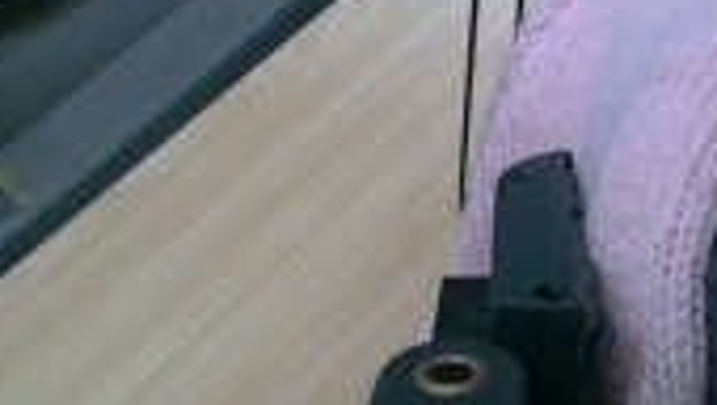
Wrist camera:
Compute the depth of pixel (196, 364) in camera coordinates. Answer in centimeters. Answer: Roughly 47.1 cm.
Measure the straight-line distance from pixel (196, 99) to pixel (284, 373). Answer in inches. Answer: Roughly 46.1 in.
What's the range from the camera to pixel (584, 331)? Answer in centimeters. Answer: Roughly 7.7 cm.
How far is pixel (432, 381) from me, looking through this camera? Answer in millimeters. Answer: Roughly 72 mm.
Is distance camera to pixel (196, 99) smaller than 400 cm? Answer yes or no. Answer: Yes.
